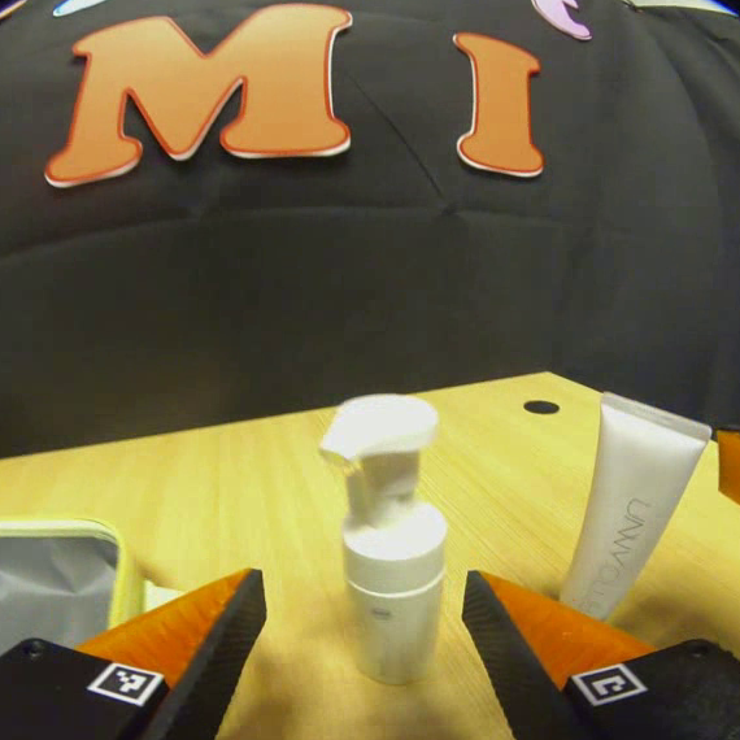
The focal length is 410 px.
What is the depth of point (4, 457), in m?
0.474
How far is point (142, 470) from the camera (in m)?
0.465
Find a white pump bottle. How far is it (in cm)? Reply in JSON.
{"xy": [391, 658], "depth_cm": 18.0}
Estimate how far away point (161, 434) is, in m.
0.553
